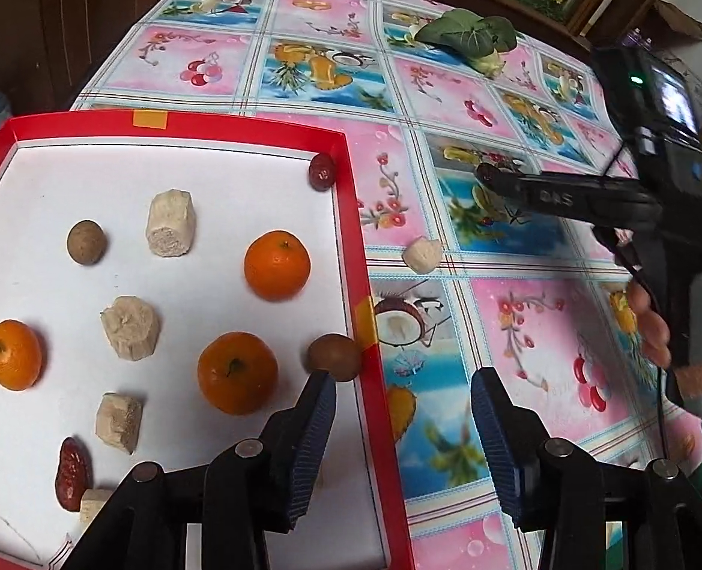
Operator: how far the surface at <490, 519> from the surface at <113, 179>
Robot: 29.9 cm
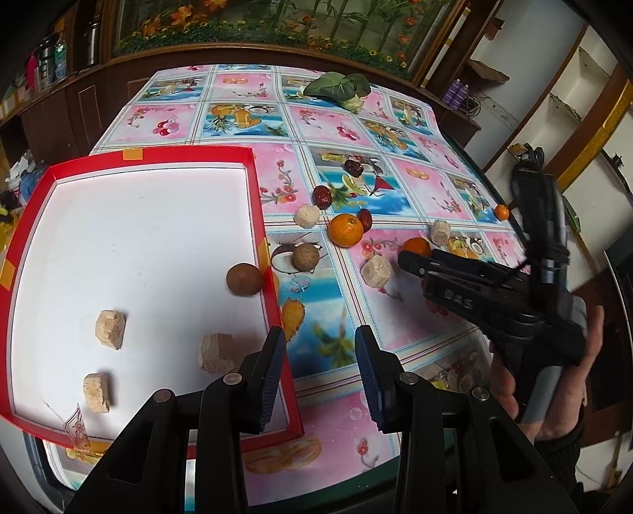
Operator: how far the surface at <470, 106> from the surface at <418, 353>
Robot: 205.2 cm
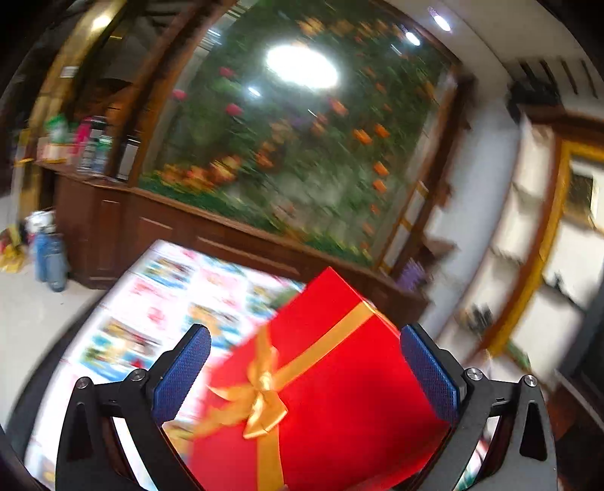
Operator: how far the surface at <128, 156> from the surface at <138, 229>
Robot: 51.9 cm
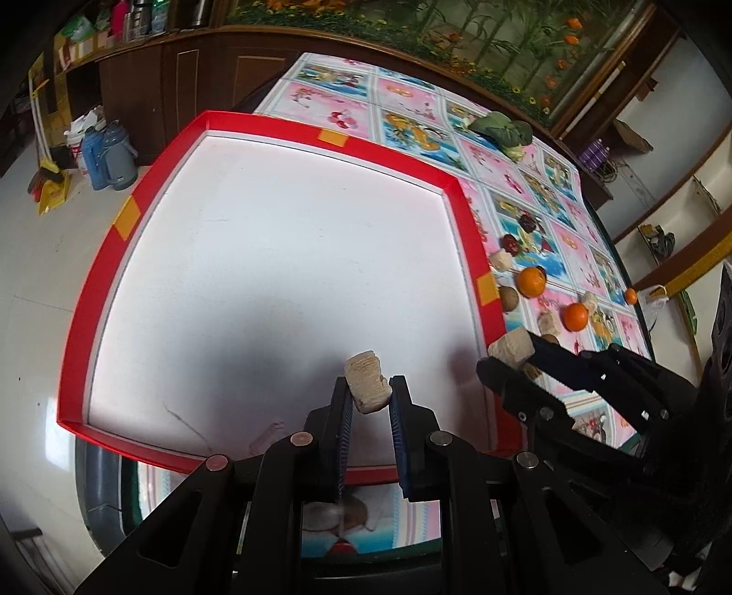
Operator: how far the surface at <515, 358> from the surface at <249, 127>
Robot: 28.0 cm
